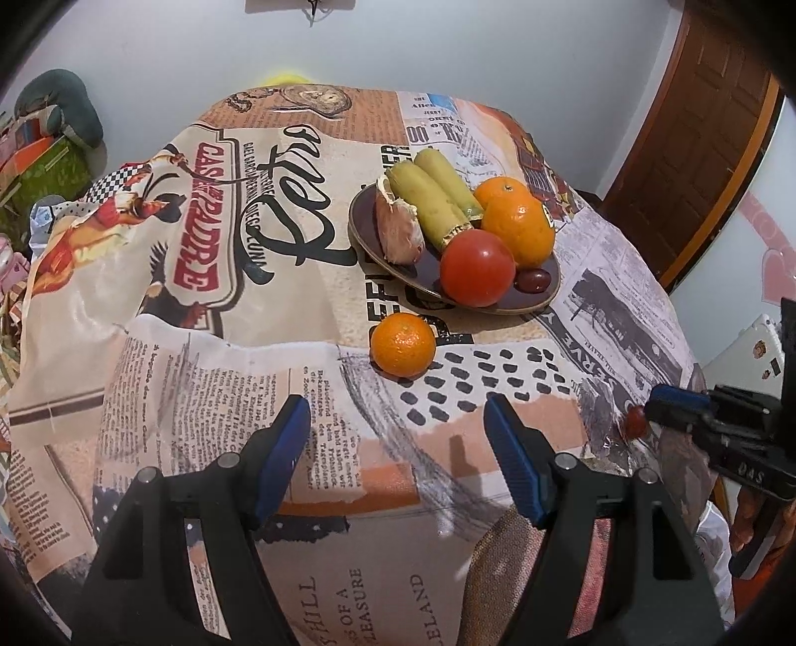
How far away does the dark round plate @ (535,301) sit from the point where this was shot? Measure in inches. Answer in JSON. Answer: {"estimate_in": 8.6}
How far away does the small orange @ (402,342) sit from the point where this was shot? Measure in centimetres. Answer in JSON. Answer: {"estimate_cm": 16.6}
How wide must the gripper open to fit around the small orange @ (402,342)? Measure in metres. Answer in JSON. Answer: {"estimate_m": 0.036}
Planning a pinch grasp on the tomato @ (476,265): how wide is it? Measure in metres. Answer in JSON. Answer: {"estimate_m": 0.045}
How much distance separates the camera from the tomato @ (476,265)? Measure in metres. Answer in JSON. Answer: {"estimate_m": 0.169}
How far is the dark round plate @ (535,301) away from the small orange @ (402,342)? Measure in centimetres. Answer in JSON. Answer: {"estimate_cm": 11.8}
